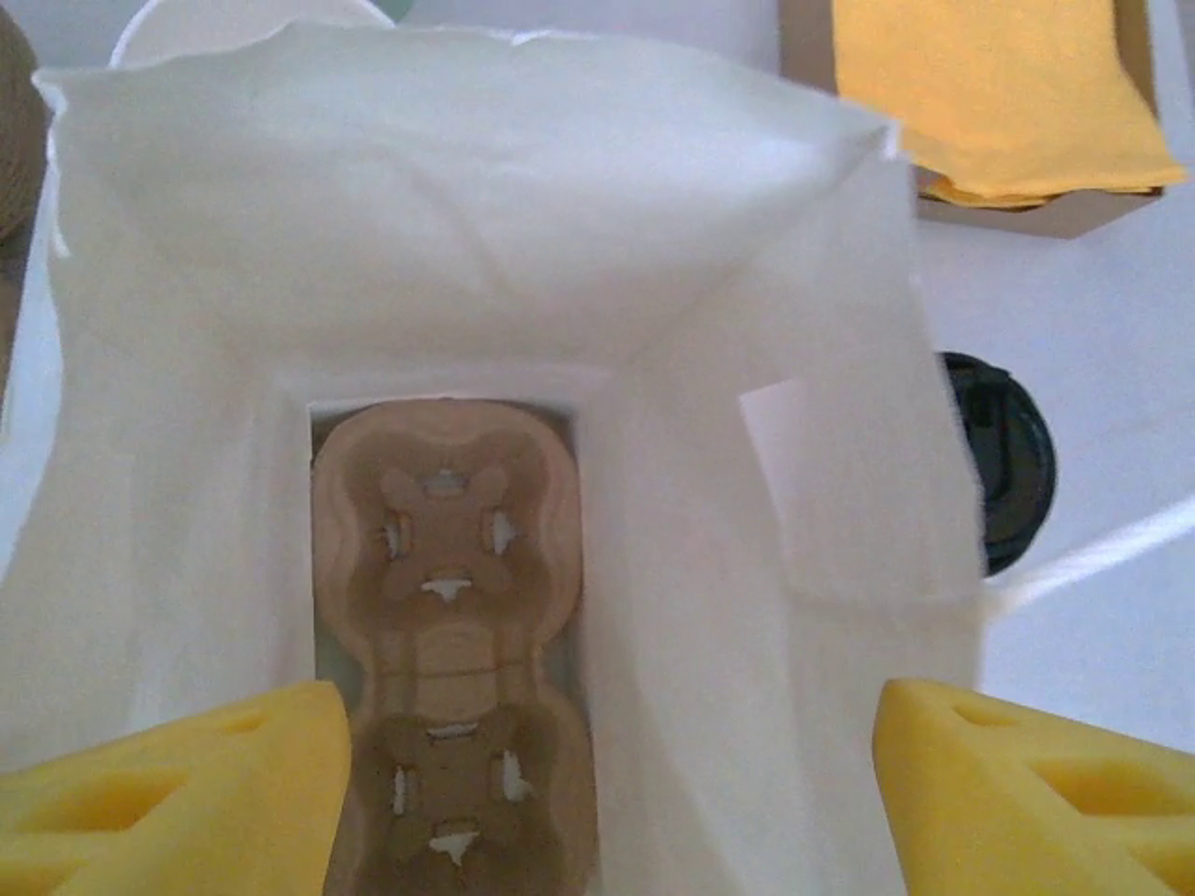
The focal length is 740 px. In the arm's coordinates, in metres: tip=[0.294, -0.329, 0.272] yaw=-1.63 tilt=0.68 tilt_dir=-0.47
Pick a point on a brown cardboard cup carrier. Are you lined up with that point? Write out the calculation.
Brown cardboard cup carrier: pixel (450, 616)
Going straight down, the gripper lands at: (448, 617)
Error right in the picture ~ 0.001 m
Error up in the picture ~ 0.000 m
Picture right, in the arm's axes = (cos(yaw), sin(yaw)) = (cos(-1.63), sin(-1.63)) = (-0.059, -0.998)
Picture up, in the arm's axes = (-sin(yaw), cos(yaw)) = (0.998, -0.059)
Move = error right * picture right + error up * picture up = 0.001 * (-0.059, -0.998) + 0.000 * (0.998, -0.059) = (0.000, -0.001) m
New position = tip + move = (0.294, -0.329) + (0.000, -0.001) = (0.294, -0.330) m
Distance to move = sqrt(0.000**2 + (-0.001)**2) = 0.001 m
Lined up (within 0.02 m)? 0.001 < 0.02, so yes
